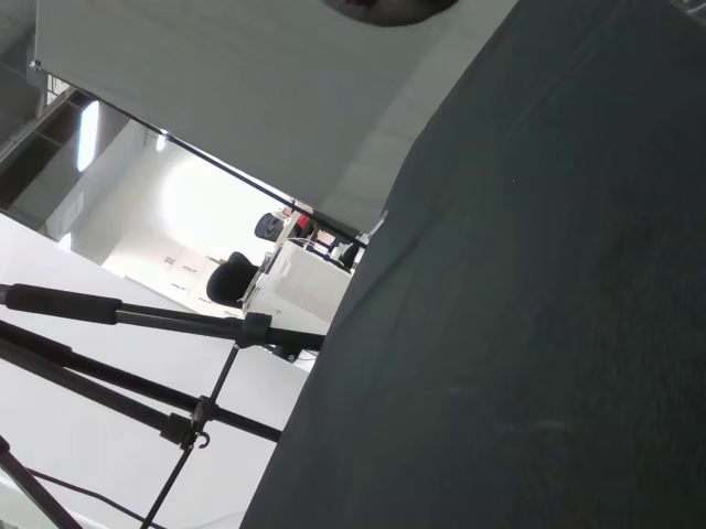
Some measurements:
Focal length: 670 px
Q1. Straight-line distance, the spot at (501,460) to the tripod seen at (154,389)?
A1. ~834 millimetres

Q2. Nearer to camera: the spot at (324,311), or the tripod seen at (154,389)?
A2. the tripod seen at (154,389)

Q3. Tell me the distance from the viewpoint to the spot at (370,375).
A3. ~470 millimetres

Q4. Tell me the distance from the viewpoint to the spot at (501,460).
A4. ~240 millimetres

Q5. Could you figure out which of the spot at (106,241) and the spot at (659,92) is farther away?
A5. the spot at (106,241)

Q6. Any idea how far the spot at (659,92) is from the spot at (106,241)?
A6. ~6515 millimetres

